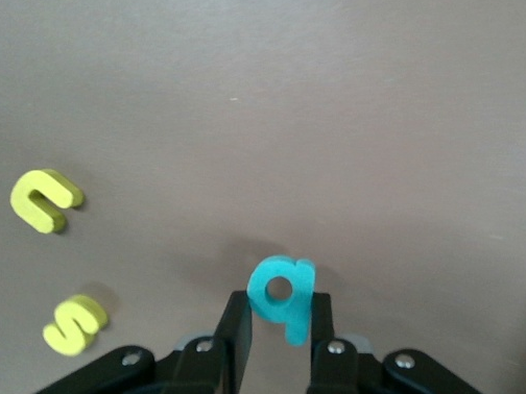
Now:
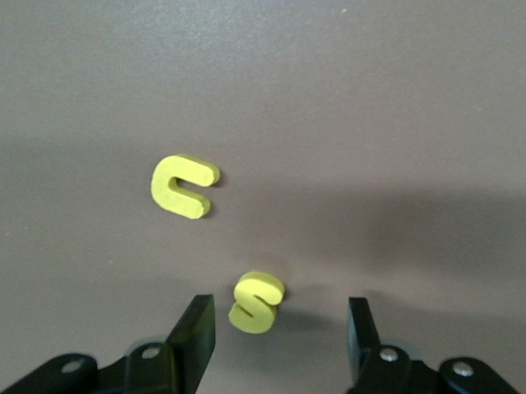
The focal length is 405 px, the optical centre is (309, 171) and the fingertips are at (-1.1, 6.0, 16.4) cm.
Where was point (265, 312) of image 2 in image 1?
[78, 337]
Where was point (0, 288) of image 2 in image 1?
out of view
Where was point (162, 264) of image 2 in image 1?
[0, 263]
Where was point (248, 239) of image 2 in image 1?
[88, 264]
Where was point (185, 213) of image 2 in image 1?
[35, 225]
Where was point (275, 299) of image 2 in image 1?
[90, 328]
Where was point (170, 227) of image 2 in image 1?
[17, 234]
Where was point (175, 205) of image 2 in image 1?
[29, 215]
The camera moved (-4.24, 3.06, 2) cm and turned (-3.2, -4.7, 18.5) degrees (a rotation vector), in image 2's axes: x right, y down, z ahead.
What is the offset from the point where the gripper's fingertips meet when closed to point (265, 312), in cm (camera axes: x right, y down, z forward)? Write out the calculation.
In image 1: (78, 337)
Lens distortion: small
Corrected for the turn = (78, 337) rotated by (3.2, 4.7, -18.5) degrees = (181, 361)
Shift in x = 181 − 265 = -84 px
Pixels from centre = 181 − 309 = -128 px
Depth = (focal length × move right − pixels from centre × move ahead) / shift = (405 × (-4.24) − (-128) × 2) / (-84) = (-1717.2 − (-256)) / (-84) = -1461.2 / (-84) = 17.4 cm
Right of the camera = (x − centre x) × depth / focal length = (265 − 309) × 17.4 / 405 = -1.9 cm
Down from the camera = (y − centre y) × depth / focal length = (312 − 171) × 17.4 / 405 = 6.1 cm
Offset = (right, down, depth) − fingertips = (-1.9, 6.1, 17.4) − (-1.1, 6.0, 16.4) = (-0.8, 0.1, 1.0) cm
Between the fingers? maybe
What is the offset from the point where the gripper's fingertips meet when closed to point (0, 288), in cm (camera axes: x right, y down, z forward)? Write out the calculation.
In image 1: out of view, so can't triangulate
Depth by eye ≈ 18.5 cm
Right of the camera ≈ -14.3 cm
Down from the camera ≈ 5.4 cm
Offset = (right, down, depth) − fingertips = (-14.3, 5.4, 18.5) − (-1.1, 6.0, 16.4) = (-13.2, -0.6, 2.1) cm
Between the fingers? no
